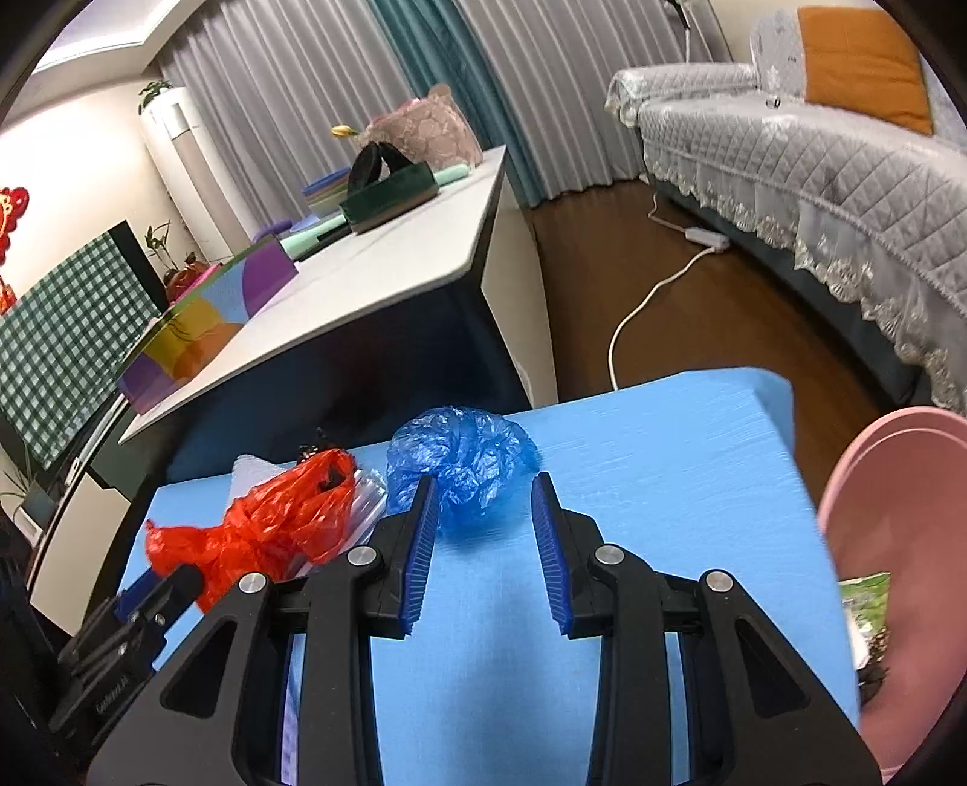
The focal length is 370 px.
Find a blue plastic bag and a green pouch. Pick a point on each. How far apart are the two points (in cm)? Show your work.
Blue plastic bag: at (475, 451), depth ≈ 17.9 cm
Green pouch: at (374, 200), depth ≈ 43.5 cm
Difference across the image ≈ 32.4 cm
Depth difference = 43.5 − 17.9 = 25.6 cm
Distance = √(difference across the image² + depth difference²) = √(32.4² + 25.6²) = 41.3 cm
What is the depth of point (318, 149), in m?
1.591
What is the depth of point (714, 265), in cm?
80.6
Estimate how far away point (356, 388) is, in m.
0.234
